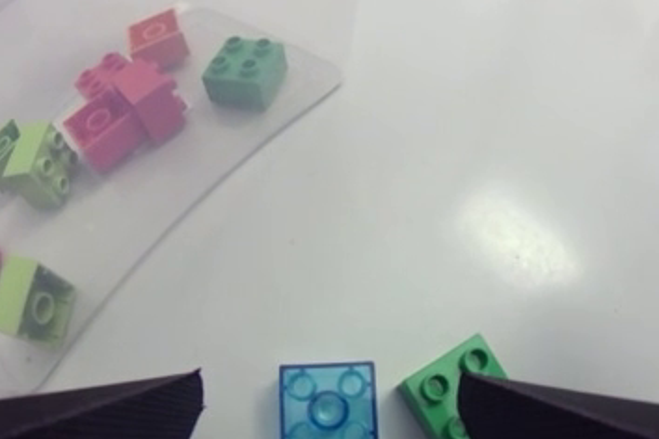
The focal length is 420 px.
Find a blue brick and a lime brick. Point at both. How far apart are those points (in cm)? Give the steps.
Blue brick: pixel (328, 389), depth ≈ 13.3 cm
Lime brick: pixel (30, 307), depth ≈ 13.0 cm
Gap across the image ≈ 11.4 cm
Depth gap = 13.3 - 13.0 = 0.3 cm
Total distance = √(gap across the image² + depth gap²) = √(11.4² + 0.3²) = 11.4 cm
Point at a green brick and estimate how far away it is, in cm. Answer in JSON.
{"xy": [430, 385], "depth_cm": 13.0}
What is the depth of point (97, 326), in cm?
16.2
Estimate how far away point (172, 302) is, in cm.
16.5
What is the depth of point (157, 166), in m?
0.147
